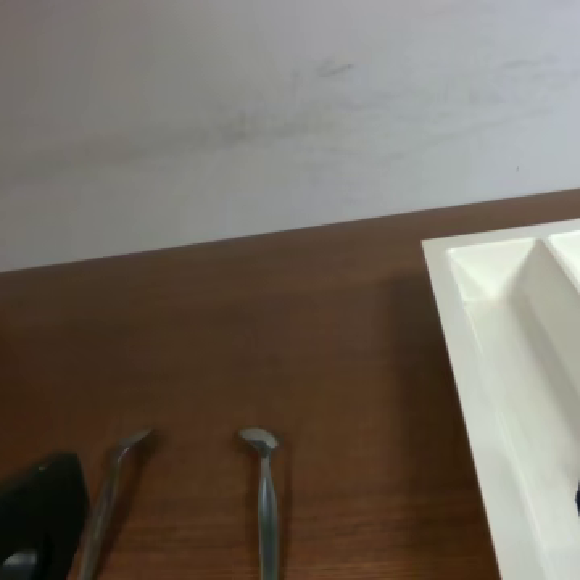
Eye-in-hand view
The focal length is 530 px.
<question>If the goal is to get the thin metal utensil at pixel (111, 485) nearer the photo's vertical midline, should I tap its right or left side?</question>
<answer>left</answer>
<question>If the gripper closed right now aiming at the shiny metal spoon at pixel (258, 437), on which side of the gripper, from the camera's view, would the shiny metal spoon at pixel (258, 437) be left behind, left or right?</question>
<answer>left</answer>
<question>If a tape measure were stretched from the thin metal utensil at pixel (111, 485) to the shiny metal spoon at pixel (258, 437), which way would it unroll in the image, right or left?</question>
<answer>right</answer>
